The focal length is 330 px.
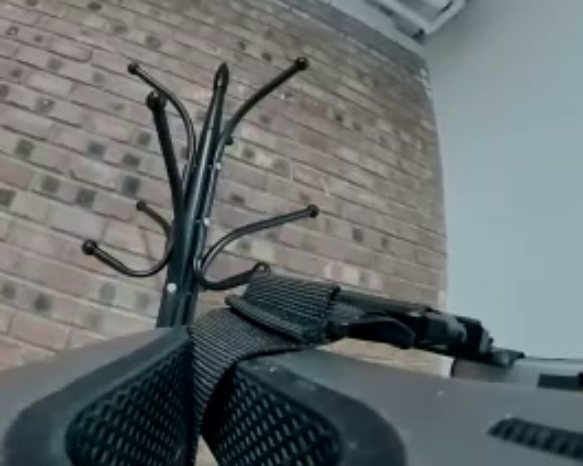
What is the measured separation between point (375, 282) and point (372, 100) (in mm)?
630

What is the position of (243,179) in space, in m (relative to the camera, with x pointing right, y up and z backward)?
(-0.117, 0.133, -0.815)

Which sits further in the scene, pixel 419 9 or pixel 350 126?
pixel 419 9

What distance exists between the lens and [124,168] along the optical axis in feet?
2.14

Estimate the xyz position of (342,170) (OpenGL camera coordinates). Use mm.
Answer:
(153, 182, -1001)

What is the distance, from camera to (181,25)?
0.80 meters

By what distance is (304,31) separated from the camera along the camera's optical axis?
106.0 cm

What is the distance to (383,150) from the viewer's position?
1.12 meters

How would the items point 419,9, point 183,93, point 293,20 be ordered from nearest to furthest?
point 183,93, point 293,20, point 419,9

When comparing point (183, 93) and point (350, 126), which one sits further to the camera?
point (350, 126)

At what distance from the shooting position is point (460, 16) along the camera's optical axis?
4.307 ft

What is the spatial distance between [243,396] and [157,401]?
0.079 feet

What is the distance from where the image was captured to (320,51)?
1072mm

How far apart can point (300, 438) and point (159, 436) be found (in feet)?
0.14

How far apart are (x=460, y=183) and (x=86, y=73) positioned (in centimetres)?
127.6

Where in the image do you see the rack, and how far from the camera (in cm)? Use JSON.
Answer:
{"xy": [192, 201], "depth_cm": 43.2}

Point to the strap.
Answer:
(333,308)

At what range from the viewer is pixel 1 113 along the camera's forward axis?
1.661 feet

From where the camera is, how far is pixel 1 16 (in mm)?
508
